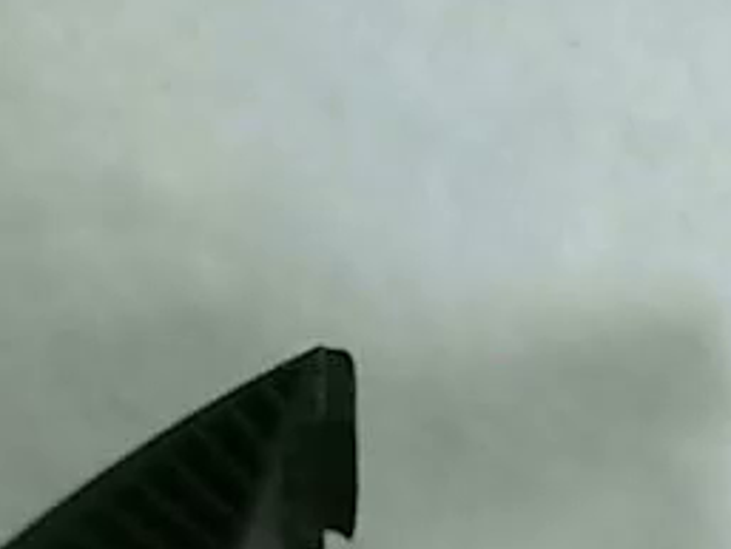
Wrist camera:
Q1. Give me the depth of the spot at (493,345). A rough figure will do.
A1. I'd estimate 138 millimeters.

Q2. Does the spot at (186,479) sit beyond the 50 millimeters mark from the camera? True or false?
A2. true

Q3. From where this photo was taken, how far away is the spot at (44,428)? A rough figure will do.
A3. Approximately 139 millimeters.

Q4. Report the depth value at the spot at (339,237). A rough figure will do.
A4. Estimated at 138 millimeters.

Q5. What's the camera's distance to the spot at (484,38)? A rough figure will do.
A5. Its depth is about 138 millimeters.

